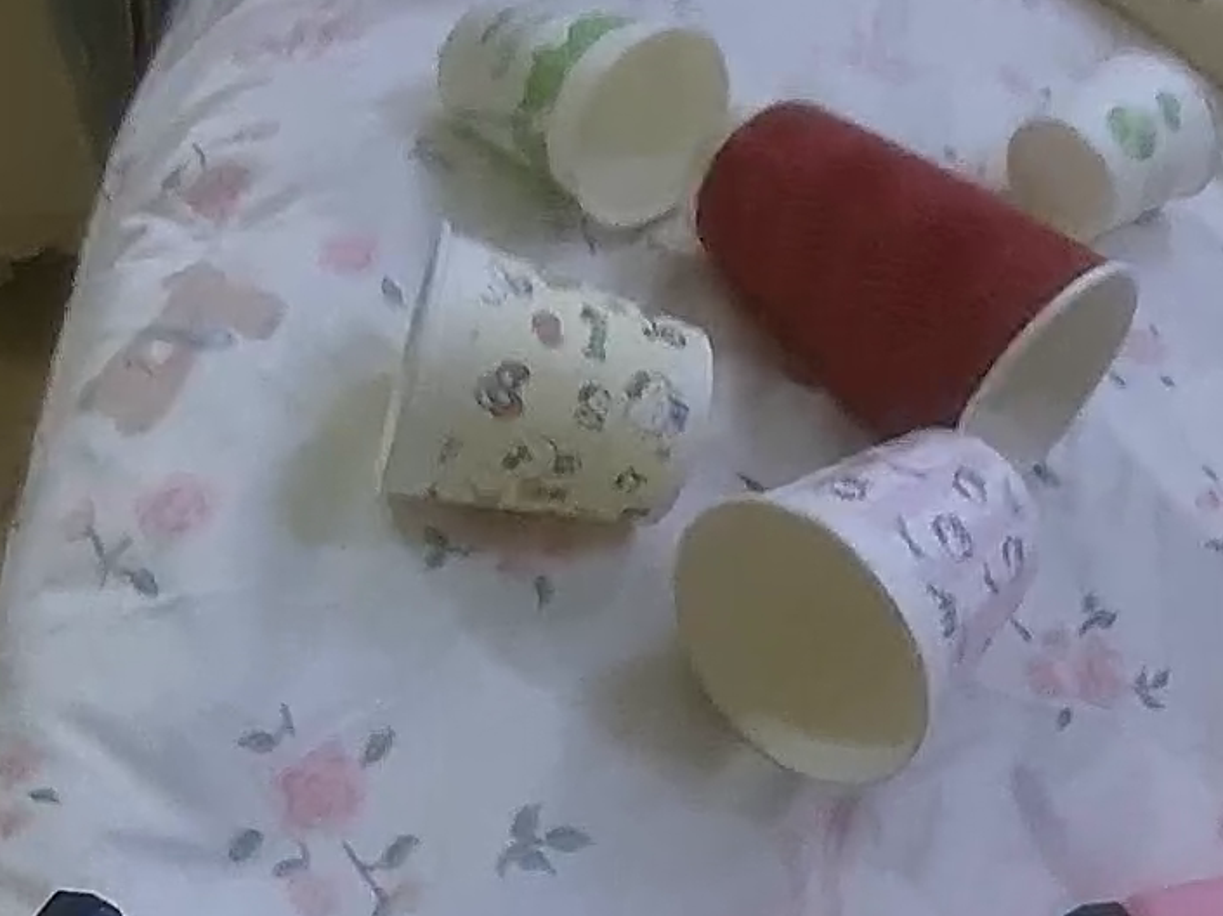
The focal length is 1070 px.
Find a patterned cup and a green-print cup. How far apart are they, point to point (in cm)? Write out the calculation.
Patterned cup: at (545, 398), depth ≈ 23.7 cm
Green-print cup: at (578, 84), depth ≈ 29.7 cm
Offset across the image ≈ 11.1 cm
Depth offset = 29.7 - 23.7 = 6.0 cm
Distance = sqrt(offset across the image^2 + depth offset^2) = sqrt(11.1^2 + 6.0^2) = 12.6 cm
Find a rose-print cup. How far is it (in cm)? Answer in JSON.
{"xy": [852, 599], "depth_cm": 21.0}
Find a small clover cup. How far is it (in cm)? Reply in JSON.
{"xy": [1116, 148], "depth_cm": 33.9}
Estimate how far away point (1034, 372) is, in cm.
27.0
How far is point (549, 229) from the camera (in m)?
0.33
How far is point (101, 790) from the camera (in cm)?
21.7
